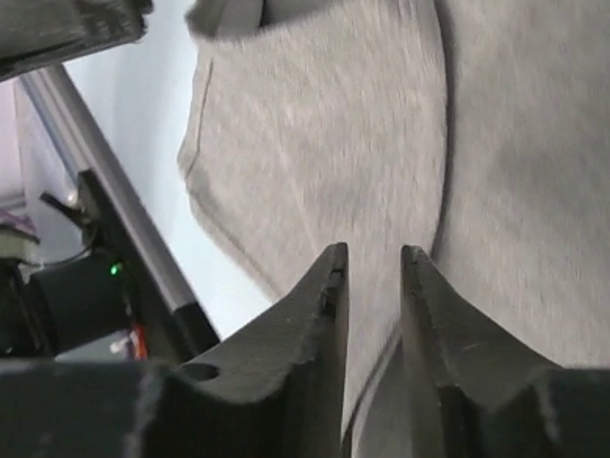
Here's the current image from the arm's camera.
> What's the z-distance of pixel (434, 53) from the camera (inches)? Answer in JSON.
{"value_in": 6.8}
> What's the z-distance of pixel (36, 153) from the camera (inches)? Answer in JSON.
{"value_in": 25.7}
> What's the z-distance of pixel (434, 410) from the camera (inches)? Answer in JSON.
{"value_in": 2.5}
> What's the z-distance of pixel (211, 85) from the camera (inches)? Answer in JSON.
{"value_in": 11.7}
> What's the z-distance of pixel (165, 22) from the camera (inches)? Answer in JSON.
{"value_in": 13.2}
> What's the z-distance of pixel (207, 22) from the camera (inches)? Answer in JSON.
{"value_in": 9.3}
